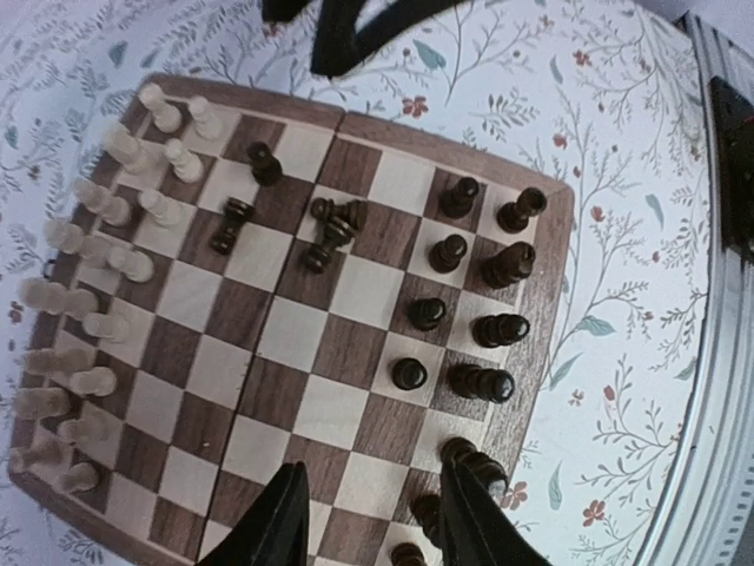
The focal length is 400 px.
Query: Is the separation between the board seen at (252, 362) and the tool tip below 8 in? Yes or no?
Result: yes
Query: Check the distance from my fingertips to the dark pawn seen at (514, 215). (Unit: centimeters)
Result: About 15.0 cm straight-line.
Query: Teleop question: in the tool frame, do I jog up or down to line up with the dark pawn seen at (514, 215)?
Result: Shift up.
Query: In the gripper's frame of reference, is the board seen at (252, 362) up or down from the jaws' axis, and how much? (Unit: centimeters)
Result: Move the gripper 3.0 cm down.
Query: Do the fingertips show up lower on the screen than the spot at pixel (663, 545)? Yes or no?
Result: No.
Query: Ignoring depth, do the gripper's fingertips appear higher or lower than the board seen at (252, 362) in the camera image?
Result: In the camera image, the gripper's fingertips appear lower than the board seen at (252, 362).
